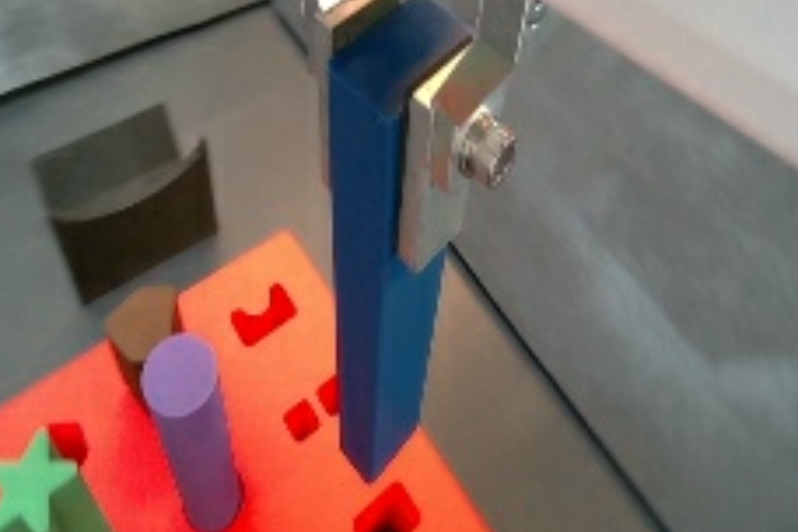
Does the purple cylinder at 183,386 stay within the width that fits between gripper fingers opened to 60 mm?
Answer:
yes
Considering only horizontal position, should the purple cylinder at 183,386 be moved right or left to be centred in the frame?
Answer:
right
